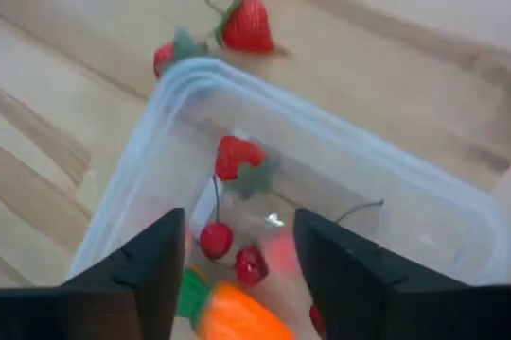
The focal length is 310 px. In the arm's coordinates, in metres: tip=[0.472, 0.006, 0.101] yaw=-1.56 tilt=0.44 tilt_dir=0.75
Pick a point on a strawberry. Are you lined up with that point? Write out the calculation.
Strawberry: at (237, 156)
Going straight down, the gripper lands at: (280, 191)
Offset right in the picture ≈ -0.024 m
Offset up in the picture ≈ 0.024 m
Picture right, in the arm's axes = (cos(yaw), sin(yaw)) = (cos(-1.56), sin(-1.56)) = (0.011, -1.000)
Picture up, in the arm's axes = (-sin(yaw), cos(yaw)) = (1.000, 0.011)
Move = offset right · picture right + offset up · picture up = -0.024 · (0.011, -1.000) + 0.024 · (1.000, 0.011) = (0.024, 0.024) m
Target = tip + move = (0.472, 0.006) + (0.024, 0.024) = (0.496, 0.030) m
Length of the move = √(0.024² + 0.024²) = 0.034 m
Lined up (within 0.02 m)? 0.034 ≥ 0.02, so no
